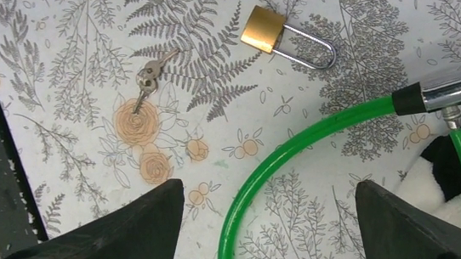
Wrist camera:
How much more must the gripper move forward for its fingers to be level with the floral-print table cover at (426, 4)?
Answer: 17.4 cm.
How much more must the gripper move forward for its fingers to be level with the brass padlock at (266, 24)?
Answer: 16.6 cm.
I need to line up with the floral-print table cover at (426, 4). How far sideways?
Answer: 11.7 cm to the right.
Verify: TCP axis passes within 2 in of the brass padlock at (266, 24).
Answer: Yes.
